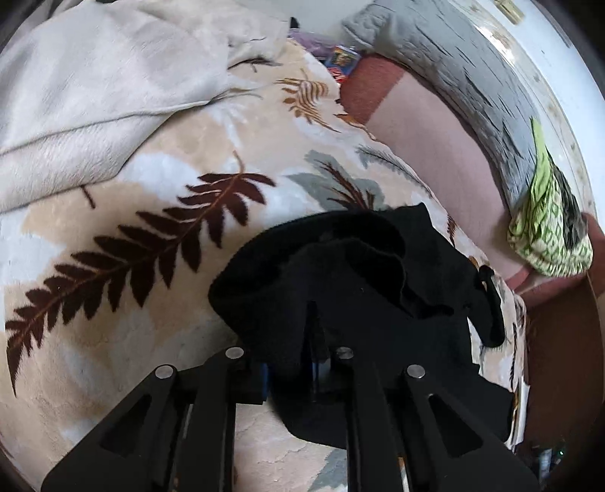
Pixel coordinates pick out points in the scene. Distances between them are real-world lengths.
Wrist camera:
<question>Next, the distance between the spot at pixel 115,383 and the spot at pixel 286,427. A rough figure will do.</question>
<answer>3 in</answer>
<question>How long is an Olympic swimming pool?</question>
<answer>An Olympic swimming pool is 50 metres long.</answer>
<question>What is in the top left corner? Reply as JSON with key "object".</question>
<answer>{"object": "pale crumpled cloth"}</answer>
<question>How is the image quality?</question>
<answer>The picture is slightly soft, but the main things in it are clear enough to make out.</answer>
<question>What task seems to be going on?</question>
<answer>Handling or folding laundry</answer>
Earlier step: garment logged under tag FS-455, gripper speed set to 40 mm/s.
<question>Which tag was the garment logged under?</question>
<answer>FS-455</answer>
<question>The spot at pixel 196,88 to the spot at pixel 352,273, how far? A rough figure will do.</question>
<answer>7 in</answer>
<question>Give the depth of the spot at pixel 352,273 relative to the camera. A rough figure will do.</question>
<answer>6 in</answer>
